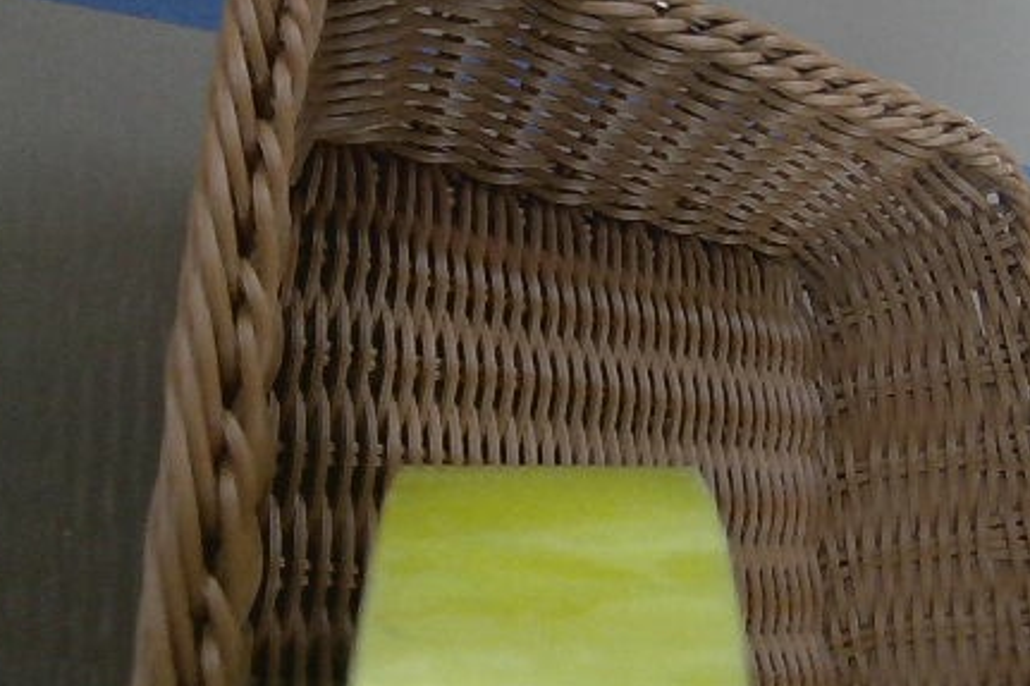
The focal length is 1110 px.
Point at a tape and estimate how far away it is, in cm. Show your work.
Position in the image: (553, 617)
Opposite edges: (357, 625), (744, 625)
Apparent span = 744 − 357 = 387 px
True span ≈ 5.8 cm
Depth = focal length × true span / apparent span = 1110 × 5.8 / 387 = 16.6 cm
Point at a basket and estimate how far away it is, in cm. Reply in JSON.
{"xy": [491, 65], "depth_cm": 24.5}
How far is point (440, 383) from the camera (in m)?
0.254
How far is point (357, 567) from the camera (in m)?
0.233
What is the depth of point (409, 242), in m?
0.258
